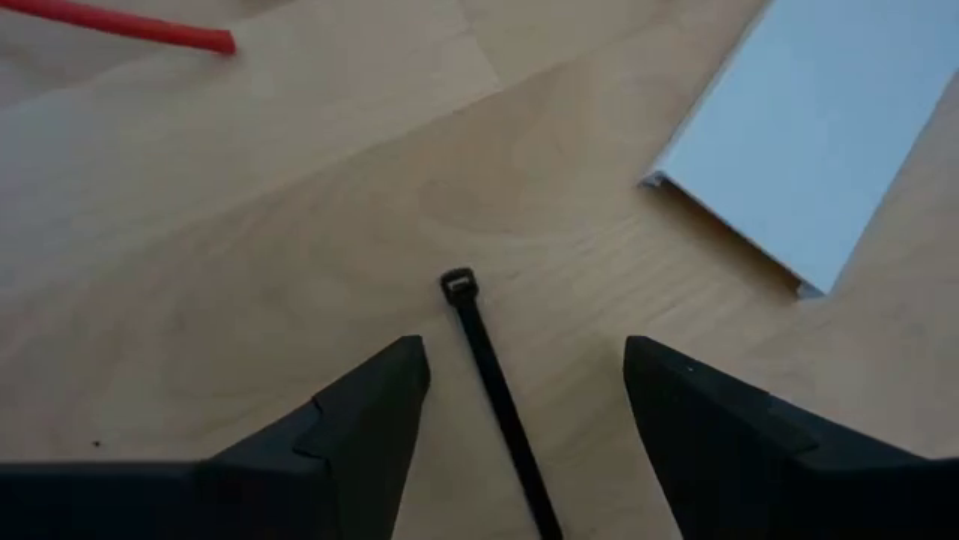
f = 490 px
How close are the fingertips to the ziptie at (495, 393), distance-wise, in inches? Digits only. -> 0.4
